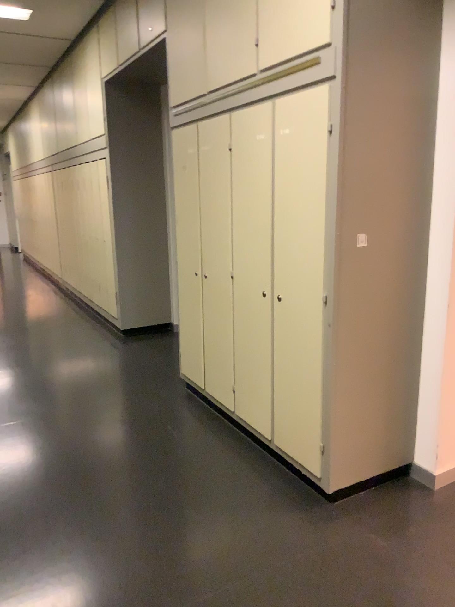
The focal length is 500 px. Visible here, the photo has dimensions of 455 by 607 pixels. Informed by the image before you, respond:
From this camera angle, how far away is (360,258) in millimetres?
2137

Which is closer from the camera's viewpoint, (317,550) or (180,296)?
(317,550)

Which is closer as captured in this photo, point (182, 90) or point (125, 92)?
point (182, 90)

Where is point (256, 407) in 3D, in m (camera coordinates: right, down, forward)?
(0.16, 0.61, 2.76)

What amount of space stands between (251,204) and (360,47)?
871 mm

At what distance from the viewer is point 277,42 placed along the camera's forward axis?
225 cm

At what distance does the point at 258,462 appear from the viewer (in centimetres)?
270

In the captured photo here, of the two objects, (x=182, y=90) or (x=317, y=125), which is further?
(x=182, y=90)

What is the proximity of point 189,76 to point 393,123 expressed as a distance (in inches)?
55.2

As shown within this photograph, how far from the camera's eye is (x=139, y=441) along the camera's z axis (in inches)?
116

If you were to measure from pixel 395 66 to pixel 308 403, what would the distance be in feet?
4.87

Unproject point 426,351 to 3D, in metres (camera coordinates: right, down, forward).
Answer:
(0.95, 0.26, 2.39)

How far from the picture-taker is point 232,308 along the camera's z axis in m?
2.85

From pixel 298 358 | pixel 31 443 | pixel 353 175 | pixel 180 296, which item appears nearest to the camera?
pixel 353 175

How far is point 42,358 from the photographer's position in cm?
440

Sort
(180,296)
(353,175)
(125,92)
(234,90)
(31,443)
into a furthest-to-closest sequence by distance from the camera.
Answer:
(125,92) > (180,296) > (31,443) > (234,90) > (353,175)

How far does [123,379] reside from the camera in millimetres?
3908

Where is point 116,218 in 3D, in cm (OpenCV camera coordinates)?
(-107, -76, 485)

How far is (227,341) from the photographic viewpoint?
116 inches

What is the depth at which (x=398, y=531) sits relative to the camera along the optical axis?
83.9 inches

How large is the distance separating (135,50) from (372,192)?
101 inches

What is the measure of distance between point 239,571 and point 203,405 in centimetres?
156

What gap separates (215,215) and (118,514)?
1.64m
